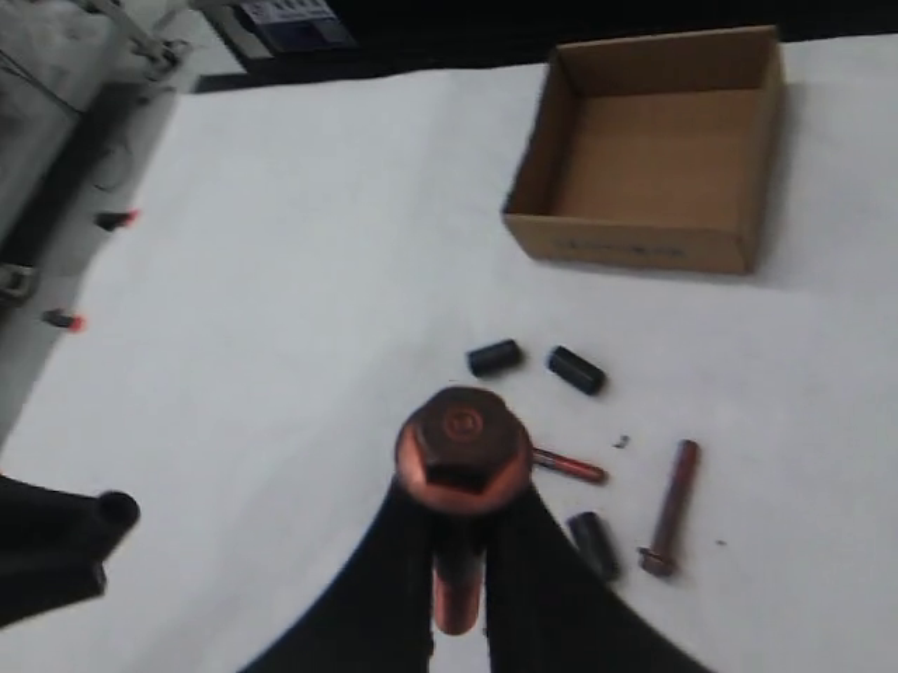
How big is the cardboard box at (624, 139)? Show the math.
True size ~ 15.1 cm
Edge pixels: (532, 132), (772, 152)
Size in the image = sqrt((772 - 532)**2 + (152 - 132)**2) = 241 px
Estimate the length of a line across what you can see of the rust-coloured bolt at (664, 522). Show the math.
True size ~ 7.1 cm
Edge pixels: (654, 575), (681, 442)
Size in the image = sqrt((681 - 654)**2 + (575 - 442)**2) = 136 px
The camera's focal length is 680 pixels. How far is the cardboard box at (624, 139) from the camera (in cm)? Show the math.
Depth = focal length * true size / size in the image = 680 * 15.1 / 241 = 42.6 cm
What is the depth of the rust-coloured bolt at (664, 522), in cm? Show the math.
Depth = focal length * true size / size in the image = 680 * 7.1 / 136 = 35.5 cm
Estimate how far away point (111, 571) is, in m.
0.494
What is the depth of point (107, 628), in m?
0.475
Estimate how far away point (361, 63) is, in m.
0.637
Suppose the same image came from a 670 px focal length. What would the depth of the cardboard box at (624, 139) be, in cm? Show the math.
Depth = focal length * true size / size in the image = 670 * 15.1 / 241 = 42.0 cm
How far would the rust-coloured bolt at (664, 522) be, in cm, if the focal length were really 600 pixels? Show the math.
Depth = focal length * true size / size in the image = 600 * 7.1 / 136 = 31.3 cm
